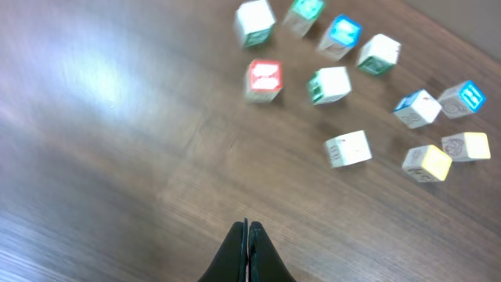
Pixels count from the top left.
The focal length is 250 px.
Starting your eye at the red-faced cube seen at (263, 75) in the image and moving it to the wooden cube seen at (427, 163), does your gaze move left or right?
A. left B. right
B. right
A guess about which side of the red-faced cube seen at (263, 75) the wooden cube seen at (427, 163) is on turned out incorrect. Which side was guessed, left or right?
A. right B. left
B. left
